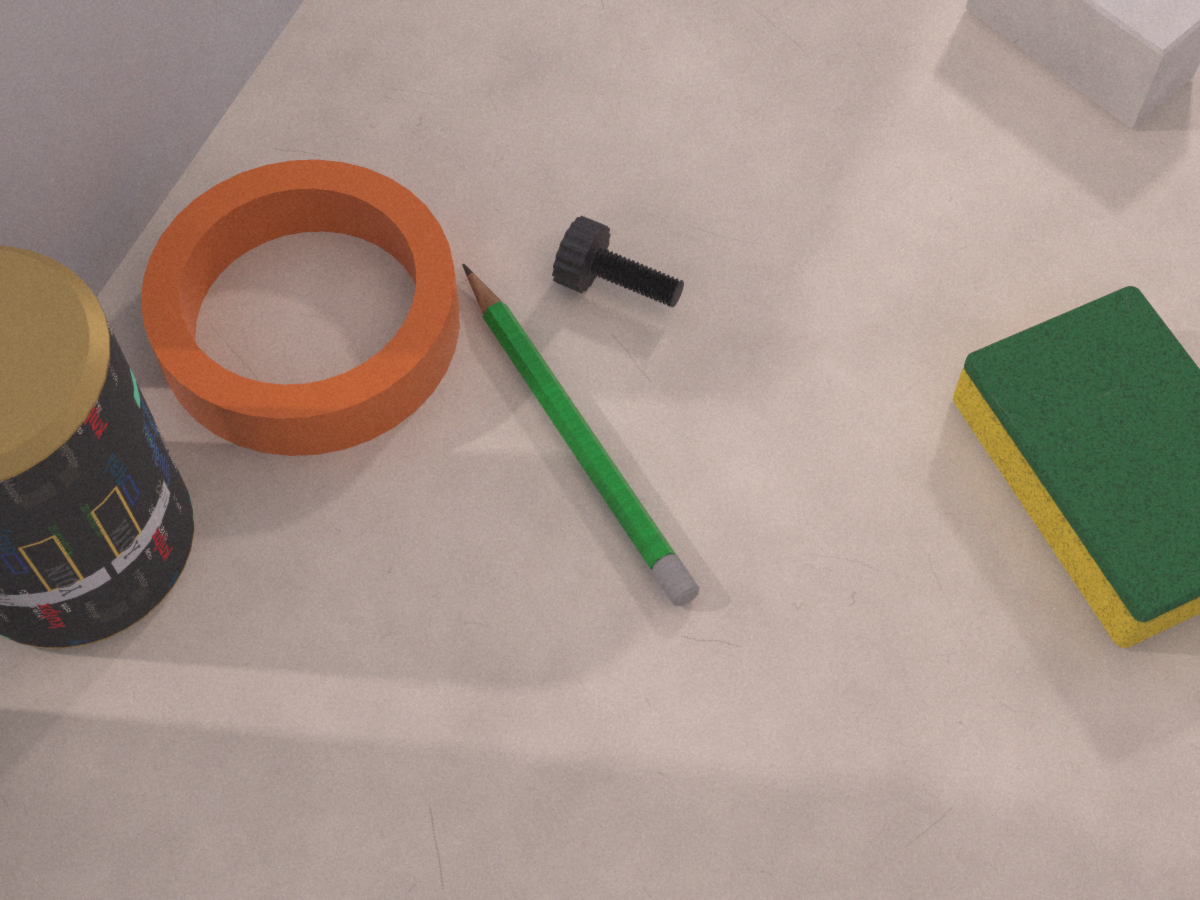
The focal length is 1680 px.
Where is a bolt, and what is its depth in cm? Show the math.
Position in the image: (596, 260)
Endpoints: (559, 245), (680, 295)
Span in pixels = sqrt((680 - 559)**2 + (295 - 245)**2) = 131 px
True span ~ 4.3 cm
Depth = focal length * true span / span in pixels = 1680 * 4.3 / 131 = 55.1 cm
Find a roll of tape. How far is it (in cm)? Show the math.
Position in the image: (272, 216)
Endpoints: (156, 356), (451, 258)
Span in pixels = sqrt((451 - 156)**2 + (356 - 258)**2) = 311 px
True span ~ 9.8 cm
Depth = focal length * true span / span in pixels = 1680 * 9.8 / 311 = 52.9 cm
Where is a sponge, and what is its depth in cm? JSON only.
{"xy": [1101, 453], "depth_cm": 50.7}
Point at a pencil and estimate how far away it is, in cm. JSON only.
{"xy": [585, 446], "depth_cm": 52.9}
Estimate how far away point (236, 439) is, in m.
0.535
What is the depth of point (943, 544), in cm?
52.2
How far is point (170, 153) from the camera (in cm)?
57.9
